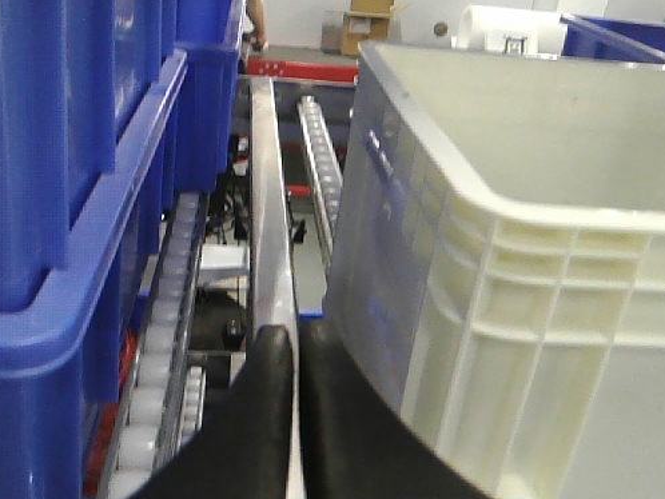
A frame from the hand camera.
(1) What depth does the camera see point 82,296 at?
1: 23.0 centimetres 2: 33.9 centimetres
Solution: 1
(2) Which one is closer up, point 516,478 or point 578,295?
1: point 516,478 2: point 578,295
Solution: 2
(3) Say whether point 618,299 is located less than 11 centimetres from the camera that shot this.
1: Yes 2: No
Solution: 2
